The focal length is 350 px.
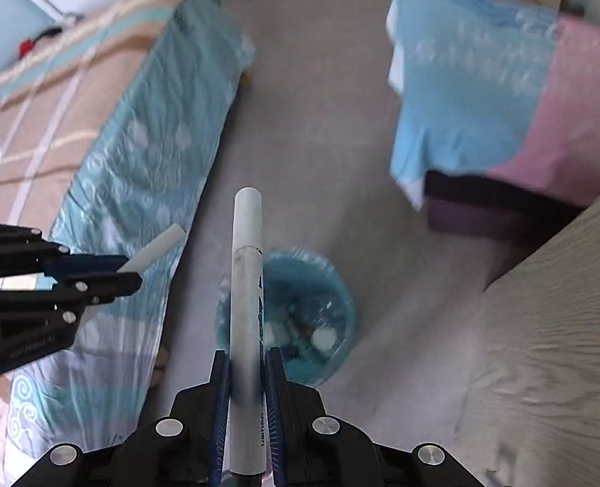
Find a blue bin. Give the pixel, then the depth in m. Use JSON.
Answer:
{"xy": [321, 304], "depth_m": 0.699}

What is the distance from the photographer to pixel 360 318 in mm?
786

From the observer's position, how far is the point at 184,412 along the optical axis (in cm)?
8.0

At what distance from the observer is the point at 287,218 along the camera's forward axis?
91.2cm

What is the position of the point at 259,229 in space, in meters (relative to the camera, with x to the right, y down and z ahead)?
(-0.018, -0.006, 0.153)

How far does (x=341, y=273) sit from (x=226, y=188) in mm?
423

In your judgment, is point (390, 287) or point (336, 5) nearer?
point (390, 287)

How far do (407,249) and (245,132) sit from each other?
0.605m

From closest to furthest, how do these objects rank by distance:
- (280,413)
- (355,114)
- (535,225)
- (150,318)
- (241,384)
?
(280,413), (241,384), (535,225), (150,318), (355,114)

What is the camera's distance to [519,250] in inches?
28.96

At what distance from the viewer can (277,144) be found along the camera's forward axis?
3.273 feet

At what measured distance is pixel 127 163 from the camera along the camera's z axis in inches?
24.50

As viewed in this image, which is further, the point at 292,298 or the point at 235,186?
the point at 235,186

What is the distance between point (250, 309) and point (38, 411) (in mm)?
616

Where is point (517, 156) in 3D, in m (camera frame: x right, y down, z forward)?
(0.333, -0.138, 0.437)

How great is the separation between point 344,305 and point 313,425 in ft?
1.558

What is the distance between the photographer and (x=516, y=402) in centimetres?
37.4

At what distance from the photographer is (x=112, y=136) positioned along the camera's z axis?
0.583 metres
